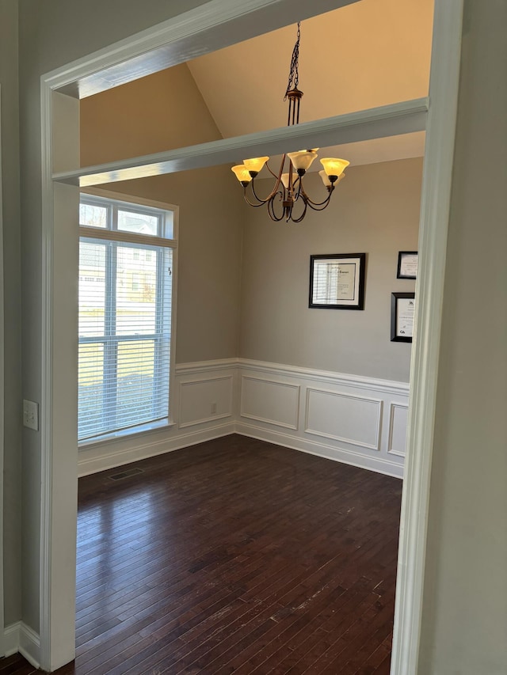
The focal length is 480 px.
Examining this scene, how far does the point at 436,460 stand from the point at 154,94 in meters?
4.37

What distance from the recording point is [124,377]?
4.44 metres

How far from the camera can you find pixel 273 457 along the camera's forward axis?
4871 mm

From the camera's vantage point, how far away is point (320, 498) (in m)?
3.94

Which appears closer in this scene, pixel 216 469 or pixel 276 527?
pixel 276 527

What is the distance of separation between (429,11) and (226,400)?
4.02 metres

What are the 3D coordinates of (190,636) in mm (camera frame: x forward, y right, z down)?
(2277, -299, 1421)

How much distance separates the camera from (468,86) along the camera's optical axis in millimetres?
981

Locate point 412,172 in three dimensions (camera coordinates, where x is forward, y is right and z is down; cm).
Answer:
(428, 142, -148)

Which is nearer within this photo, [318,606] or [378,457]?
[318,606]

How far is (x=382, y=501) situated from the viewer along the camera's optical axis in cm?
393

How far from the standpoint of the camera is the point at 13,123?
2.05 meters

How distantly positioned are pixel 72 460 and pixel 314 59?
365 cm

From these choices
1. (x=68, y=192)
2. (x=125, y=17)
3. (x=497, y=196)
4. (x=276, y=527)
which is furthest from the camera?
(x=276, y=527)

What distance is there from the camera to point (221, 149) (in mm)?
1403

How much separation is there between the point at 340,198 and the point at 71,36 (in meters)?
3.31

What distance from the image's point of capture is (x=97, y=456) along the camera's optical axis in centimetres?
427

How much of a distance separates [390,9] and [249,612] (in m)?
3.92

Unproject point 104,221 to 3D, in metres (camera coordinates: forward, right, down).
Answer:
(4.16, -1.29, -1.01)

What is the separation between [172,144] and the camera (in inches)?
181

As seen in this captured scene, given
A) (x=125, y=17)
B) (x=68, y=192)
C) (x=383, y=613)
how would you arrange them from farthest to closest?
(x=383, y=613) > (x=68, y=192) > (x=125, y=17)

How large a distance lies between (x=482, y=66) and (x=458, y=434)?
756 mm

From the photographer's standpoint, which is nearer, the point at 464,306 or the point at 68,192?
the point at 464,306
